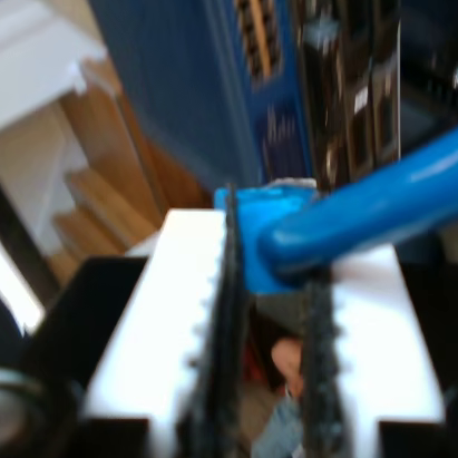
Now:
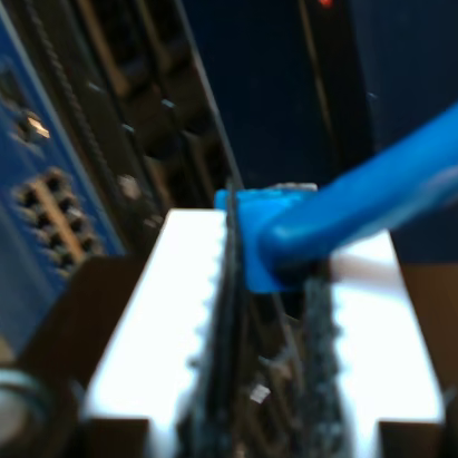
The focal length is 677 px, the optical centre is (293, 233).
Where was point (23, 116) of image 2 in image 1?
out of view
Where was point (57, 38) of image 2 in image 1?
out of view
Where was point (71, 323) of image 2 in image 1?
on the gripper
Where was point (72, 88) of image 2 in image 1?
out of view
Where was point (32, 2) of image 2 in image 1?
out of view
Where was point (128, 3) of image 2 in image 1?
out of view
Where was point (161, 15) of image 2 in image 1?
out of view
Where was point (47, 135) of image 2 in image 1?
out of view
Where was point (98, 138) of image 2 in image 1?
out of view
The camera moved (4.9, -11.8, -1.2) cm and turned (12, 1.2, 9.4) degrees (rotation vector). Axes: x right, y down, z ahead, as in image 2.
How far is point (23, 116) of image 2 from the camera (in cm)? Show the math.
Match in image 1: out of view, so can't triangulate
Estimated depth ≈ 32.5 cm
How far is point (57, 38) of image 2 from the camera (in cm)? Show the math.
Match in image 1: out of view, so can't triangulate
Estimated depth ≈ 30.9 cm
